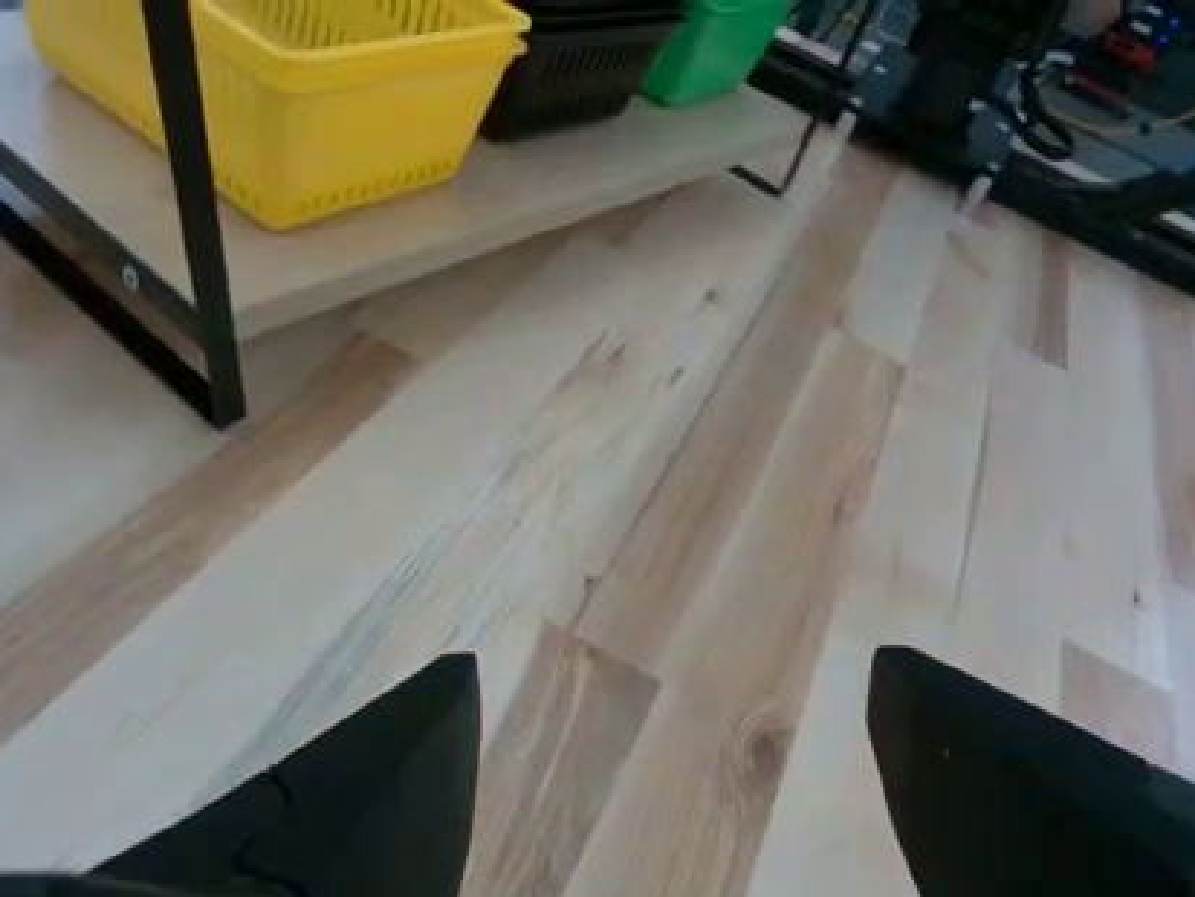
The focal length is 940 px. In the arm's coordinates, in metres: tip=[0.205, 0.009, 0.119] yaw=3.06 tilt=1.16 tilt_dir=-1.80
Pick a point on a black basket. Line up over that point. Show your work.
Black basket: at (574, 76)
Going straight down, the gripper lands: below the picture
Offset right in the picture ≈ 0.000 m
Offset up in the picture ≈ 0.349 m
Picture right, in the arm's axes = (cos(yaw), sin(yaw)) = (cos(3.06), sin(3.06)) = (-0.997, 0.082)
Picture up, in the arm's axes = (-sin(yaw), cos(yaw)) = (-0.082, -0.997)
Move = offset right * picture right + offset up * picture up = 0.000 * (-0.997, 0.082) + 0.349 * (-0.082, -0.997) = (-0.029, -0.348) m
Goal = tip + move = (0.205, 0.009) + (-0.029, -0.348) = (0.176, -0.339) m
Distance to move = sqrt((-0.029)^2 + (-0.348)^2) = 0.349 m
Lined up already (within 0.02 m)? 0.349 >= 0.02, so no
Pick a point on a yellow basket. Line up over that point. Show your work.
Yellow basket: at (342, 82)
Going straight down, the gripper lands: below the picture
Offset right in the picture ≈ -0.076 m
Offset up in the picture ≈ 0.221 m
Picture right, in the arm's axes = (cos(yaw), sin(yaw)) = (cos(3.06), sin(3.06)) = (-0.997, 0.082)
Picture up, in the arm's axes = (-sin(yaw), cos(yaw)) = (-0.082, -0.997)
Move = offset right * picture right + offset up * picture up = -0.076 * (-0.997, 0.082) + 0.221 * (-0.082, -0.997) = (0.058, -0.227) m
Goal = tip + move = (0.205, 0.009) + (0.058, -0.227) = (0.263, -0.218) m
Distance to move = sqrt(0.058^2 + (-0.227)^2) = 0.234 m
Lined up already (within 0.02 m)? 0.234 >= 0.02, so no
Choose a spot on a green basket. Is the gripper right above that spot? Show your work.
Green basket: at (710, 56)
Going straight down, the gripper lands: below the picture
Offset right in the picture ≈ 0.070 m
Offset up in the picture ≈ 0.442 m
Picture right, in the arm's axes = (cos(yaw), sin(yaw)) = (cos(3.06), sin(3.06)) = (-0.997, 0.082)
Picture up, in the arm's axes = (-sin(yaw), cos(yaw)) = (-0.082, -0.997)
Move = offset right * picture right + offset up * picture up = 0.070 * (-0.997, 0.082) + 0.442 * (-0.082, -0.997) = (-0.106, -0.435) m
Goal = tip + move = (0.205, 0.009) + (-0.106, -0.435) = (0.099, -0.426) m
Distance to move = sqrt((-0.106)^2 + (-0.435)^2) = 0.448 m
Lined up (within 0.02 m)? 0.448 >= 0.02, so no
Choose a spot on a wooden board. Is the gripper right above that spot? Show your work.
Wooden board: at (530, 186)
Going straight down, the gripper lands: below the picture
Offset right in the picture ≈ -0.008 m
Offset up in the picture ≈ 0.307 m
Picture right, in the arm's axes = (cos(yaw), sin(yaw)) = (cos(3.06), sin(3.06)) = (-0.997, 0.082)
Picture up, in the arm's axes = (-sin(yaw), cos(yaw)) = (-0.082, -0.997)
Move = offset right * picture right + offset up * picture up = -0.008 * (-0.997, 0.082) + 0.307 * (-0.082, -0.997) = (-0.017, -0.307) m
Goal = tip + move = (0.205, 0.009) + (-0.017, -0.307) = (0.188, -0.298) m
Distance to move = sqrt((-0.017)^2 + (-0.307)^2) = 0.307 m
Lined up (within 0.02 m)? 0.307 >= 0.02, so no
